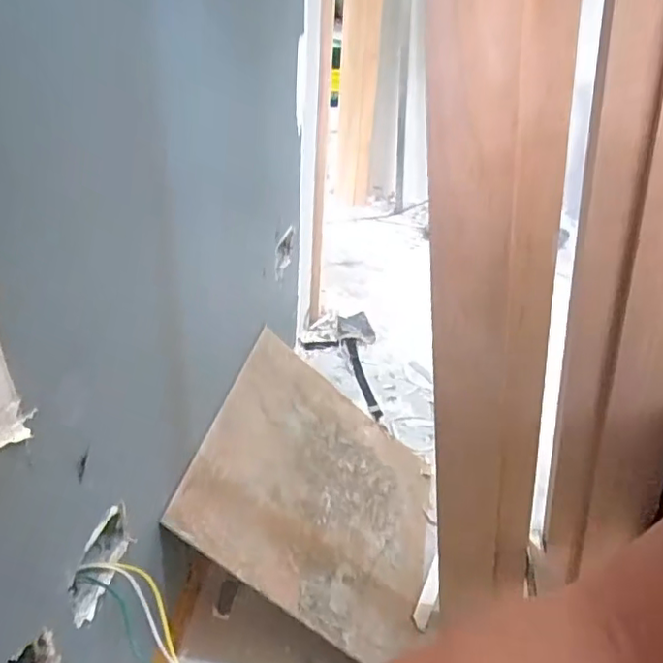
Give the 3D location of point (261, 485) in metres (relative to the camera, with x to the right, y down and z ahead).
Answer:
(-0.101, 0.222, 0.862)

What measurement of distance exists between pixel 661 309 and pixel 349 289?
3.973ft

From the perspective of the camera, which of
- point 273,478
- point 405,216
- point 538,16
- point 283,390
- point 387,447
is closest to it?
point 538,16

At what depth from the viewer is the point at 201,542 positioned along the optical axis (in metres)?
0.75

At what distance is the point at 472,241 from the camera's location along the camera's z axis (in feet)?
1.87

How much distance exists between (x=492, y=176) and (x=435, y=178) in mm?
50

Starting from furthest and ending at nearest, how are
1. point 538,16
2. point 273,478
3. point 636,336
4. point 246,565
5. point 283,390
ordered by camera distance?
1. point 283,390
2. point 273,478
3. point 246,565
4. point 636,336
5. point 538,16

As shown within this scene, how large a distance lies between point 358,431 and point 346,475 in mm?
100

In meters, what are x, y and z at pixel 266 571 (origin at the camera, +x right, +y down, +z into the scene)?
(-0.086, 0.314, 0.780)

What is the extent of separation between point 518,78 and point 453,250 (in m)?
0.23

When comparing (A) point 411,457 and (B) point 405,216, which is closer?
(A) point 411,457

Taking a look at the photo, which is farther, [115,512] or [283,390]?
[283,390]

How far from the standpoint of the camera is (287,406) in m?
1.01

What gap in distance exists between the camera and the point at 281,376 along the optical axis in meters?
1.04

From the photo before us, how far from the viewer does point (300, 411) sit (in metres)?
1.02

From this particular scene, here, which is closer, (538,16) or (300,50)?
(538,16)

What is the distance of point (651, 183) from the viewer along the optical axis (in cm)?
50.6

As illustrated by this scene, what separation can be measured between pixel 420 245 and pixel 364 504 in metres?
1.17

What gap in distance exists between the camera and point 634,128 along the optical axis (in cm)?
51.3

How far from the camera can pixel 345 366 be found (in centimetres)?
150.5

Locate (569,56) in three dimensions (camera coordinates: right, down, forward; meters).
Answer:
(0.253, -0.292, 0.646)

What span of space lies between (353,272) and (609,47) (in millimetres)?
1390

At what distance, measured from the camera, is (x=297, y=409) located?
1022mm
